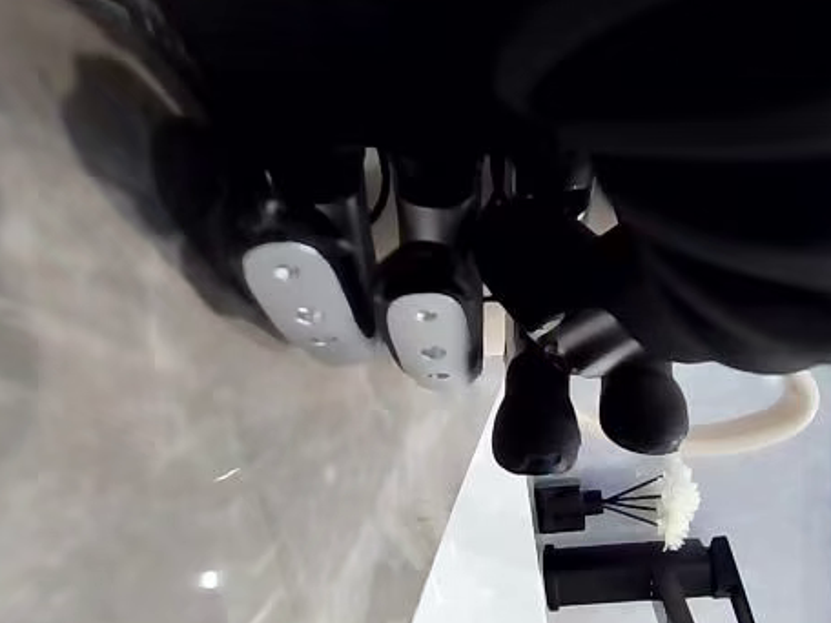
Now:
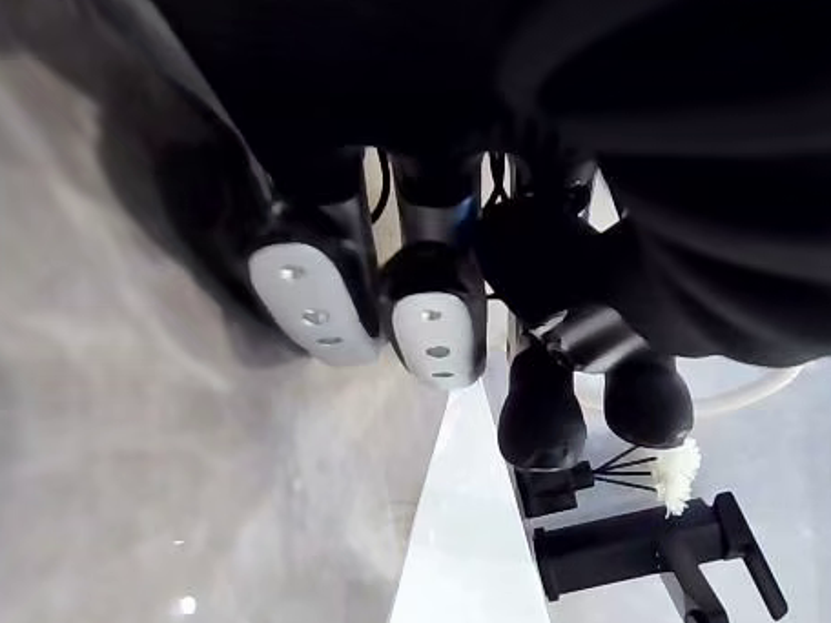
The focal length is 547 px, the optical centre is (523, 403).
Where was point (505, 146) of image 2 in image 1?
on the gripper
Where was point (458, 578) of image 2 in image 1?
[472, 575]
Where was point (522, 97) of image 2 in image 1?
on the gripper
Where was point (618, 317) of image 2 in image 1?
on the gripper
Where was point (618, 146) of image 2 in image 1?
on the gripper
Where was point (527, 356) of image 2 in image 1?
on the gripper
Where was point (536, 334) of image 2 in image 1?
on the gripper
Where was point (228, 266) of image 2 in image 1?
on the gripper
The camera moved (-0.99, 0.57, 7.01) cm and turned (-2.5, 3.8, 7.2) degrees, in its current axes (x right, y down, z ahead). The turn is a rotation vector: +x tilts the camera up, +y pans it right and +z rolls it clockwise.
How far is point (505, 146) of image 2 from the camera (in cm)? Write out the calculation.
Same point in image 1: it moves with the camera, so can't triangulate
Depth ≈ 7.2 cm
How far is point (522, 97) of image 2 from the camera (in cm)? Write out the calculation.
Same point in image 1: it moves with the camera, so can't triangulate
Depth ≈ 6.0 cm
